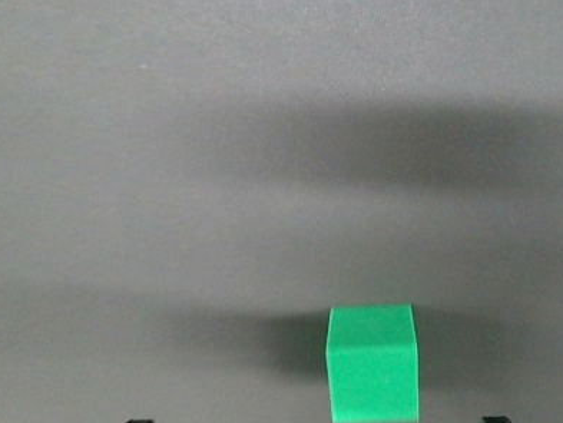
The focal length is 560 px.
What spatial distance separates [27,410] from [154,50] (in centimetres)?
18.6

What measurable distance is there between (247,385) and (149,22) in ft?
0.53

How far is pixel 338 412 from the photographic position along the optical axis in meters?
0.21

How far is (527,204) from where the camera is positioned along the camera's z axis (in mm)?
216

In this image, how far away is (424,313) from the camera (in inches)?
9.33

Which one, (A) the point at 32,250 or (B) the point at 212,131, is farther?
(A) the point at 32,250

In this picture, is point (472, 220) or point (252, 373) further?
point (252, 373)

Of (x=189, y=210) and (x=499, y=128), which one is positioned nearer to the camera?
(x=499, y=128)

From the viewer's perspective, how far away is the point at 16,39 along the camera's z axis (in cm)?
22.8

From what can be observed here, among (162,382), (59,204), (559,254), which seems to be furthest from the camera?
(162,382)

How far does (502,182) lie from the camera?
0.704 feet

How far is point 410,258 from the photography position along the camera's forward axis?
23.0 centimetres

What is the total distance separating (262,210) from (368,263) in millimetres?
50

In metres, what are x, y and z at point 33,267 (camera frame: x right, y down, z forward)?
(-0.108, 0.025, 0.258)

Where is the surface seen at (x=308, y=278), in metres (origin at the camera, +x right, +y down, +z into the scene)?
(0.012, 0.029, 0.240)

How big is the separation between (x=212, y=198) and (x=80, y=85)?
2.59 inches

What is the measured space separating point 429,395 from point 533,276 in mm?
74

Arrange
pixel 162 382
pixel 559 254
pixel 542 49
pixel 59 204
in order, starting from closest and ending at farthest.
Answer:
pixel 542 49 < pixel 559 254 < pixel 59 204 < pixel 162 382

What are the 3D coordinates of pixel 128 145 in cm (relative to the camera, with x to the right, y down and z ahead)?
(-6.0, -2.6, 23.4)

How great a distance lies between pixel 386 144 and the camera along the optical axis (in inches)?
8.57

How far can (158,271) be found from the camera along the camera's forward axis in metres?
0.25

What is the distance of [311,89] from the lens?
216 mm

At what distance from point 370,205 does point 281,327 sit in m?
0.07
